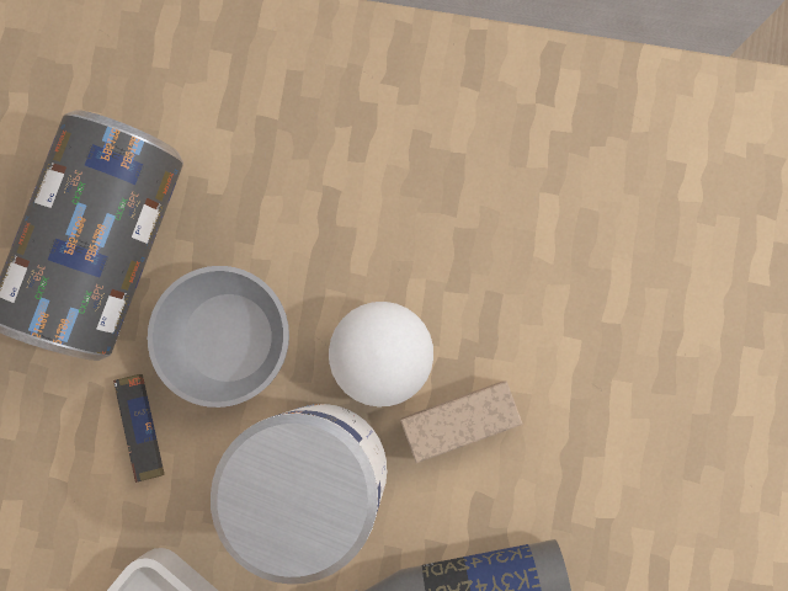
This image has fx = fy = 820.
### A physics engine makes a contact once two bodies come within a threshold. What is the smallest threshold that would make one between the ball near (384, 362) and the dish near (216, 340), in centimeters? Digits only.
2.3

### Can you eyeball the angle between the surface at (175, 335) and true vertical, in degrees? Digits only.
35

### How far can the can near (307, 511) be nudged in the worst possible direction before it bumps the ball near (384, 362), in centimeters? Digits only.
0.8

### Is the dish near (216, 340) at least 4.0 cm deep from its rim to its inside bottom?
No.

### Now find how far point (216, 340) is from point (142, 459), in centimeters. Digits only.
7.8

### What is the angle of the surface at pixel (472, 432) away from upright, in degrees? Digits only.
90

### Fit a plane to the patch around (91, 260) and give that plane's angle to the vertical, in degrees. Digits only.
56

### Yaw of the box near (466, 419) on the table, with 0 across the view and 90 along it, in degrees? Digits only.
20

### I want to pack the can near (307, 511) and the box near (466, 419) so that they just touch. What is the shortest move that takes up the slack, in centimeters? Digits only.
1.5

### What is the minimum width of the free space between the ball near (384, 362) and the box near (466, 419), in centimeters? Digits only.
0.9

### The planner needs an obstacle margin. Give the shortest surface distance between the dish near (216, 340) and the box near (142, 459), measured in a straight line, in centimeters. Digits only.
1.9

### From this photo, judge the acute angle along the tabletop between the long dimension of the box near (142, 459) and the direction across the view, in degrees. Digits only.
76

